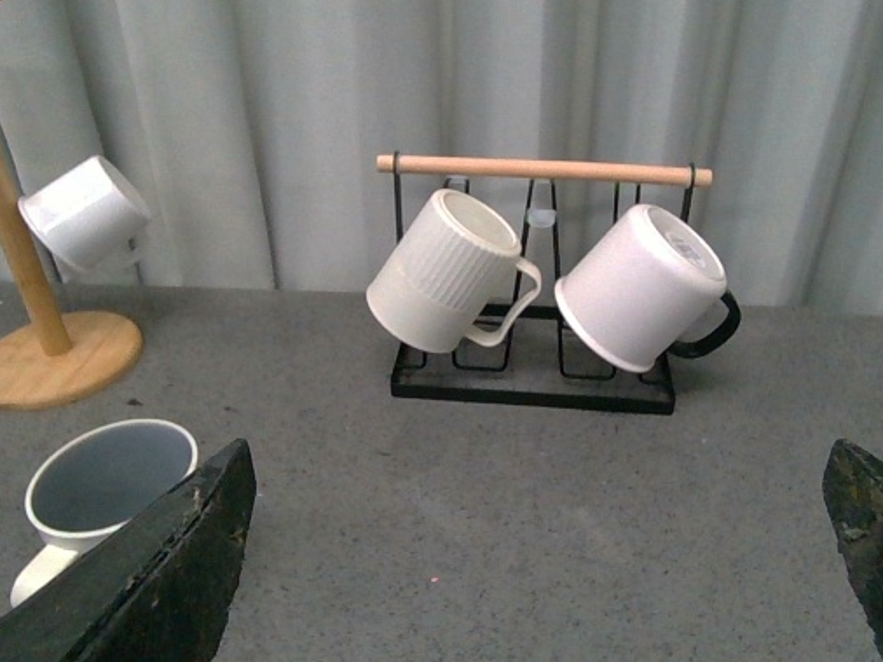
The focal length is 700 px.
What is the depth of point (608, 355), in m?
0.482
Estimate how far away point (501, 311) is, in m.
0.569
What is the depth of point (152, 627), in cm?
7.2
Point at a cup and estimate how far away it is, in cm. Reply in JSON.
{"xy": [458, 248], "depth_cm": 47.0}
